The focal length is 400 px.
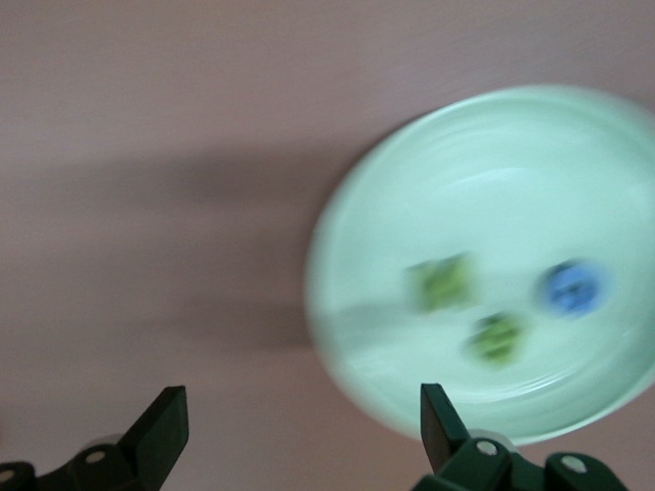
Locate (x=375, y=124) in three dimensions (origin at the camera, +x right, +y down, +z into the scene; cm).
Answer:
(2.4, -6.5, 20.9)

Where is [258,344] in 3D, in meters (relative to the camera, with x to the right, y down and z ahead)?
(-0.045, 0.062, 0.251)

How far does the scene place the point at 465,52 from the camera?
197 mm

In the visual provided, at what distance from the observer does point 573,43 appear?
0.192m

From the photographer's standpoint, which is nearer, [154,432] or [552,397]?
[154,432]

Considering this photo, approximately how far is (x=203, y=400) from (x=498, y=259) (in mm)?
210

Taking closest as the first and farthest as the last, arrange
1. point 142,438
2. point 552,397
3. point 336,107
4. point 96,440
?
point 142,438 → point 336,107 → point 552,397 → point 96,440

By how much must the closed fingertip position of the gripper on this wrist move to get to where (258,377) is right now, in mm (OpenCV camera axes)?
(-36, 26, 94)

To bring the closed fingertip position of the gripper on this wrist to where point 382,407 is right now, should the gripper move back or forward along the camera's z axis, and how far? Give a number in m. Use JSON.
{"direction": "forward", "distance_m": 0.075}

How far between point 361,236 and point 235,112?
96 millimetres

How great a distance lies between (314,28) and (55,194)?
178mm

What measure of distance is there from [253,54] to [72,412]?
0.887ft

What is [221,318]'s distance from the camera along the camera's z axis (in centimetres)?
24.8

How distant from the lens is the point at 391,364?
24.1 centimetres

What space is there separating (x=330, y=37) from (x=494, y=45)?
0.270ft

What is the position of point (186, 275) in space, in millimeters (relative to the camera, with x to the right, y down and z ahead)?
(-88, 17, 242)

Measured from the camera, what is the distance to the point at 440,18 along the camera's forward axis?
194mm

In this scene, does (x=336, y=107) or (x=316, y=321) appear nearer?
(x=336, y=107)

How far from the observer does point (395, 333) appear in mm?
236

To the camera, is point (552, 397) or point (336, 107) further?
point (552, 397)

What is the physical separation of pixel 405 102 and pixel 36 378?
0.991 ft

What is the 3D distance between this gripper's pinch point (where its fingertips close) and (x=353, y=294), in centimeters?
7.7

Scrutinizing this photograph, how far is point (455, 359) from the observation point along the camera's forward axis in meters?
0.238

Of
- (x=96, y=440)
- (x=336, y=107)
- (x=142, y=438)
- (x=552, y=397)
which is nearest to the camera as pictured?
(x=142, y=438)

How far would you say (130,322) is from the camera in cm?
25.4

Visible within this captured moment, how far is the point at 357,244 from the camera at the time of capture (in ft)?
0.724

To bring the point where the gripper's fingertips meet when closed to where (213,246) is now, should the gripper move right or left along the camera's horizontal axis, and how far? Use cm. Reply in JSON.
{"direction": "left", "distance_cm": 5.8}
